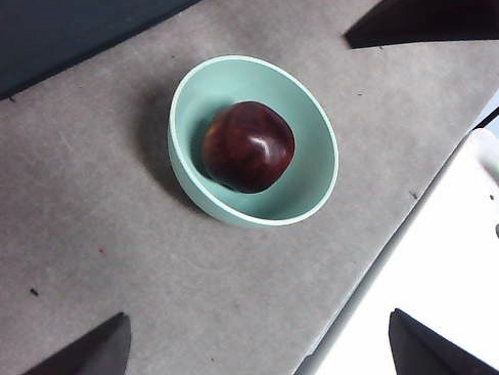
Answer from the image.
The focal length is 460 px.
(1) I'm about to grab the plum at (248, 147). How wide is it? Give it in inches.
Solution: 2.3 in.
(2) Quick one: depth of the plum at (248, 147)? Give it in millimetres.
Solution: 296 mm.
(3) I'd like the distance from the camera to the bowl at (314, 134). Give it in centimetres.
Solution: 33.8 cm.
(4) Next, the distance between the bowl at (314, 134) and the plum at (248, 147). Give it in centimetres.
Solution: 6.4 cm.
